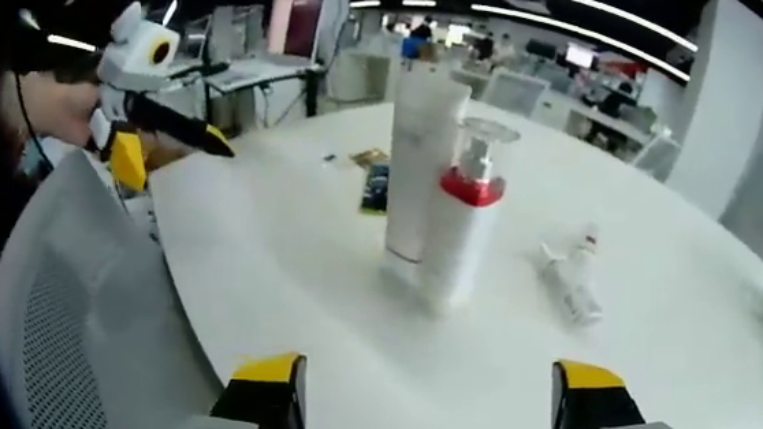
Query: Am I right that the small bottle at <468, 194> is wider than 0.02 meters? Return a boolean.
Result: True
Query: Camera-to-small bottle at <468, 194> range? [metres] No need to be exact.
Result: 0.18 meters
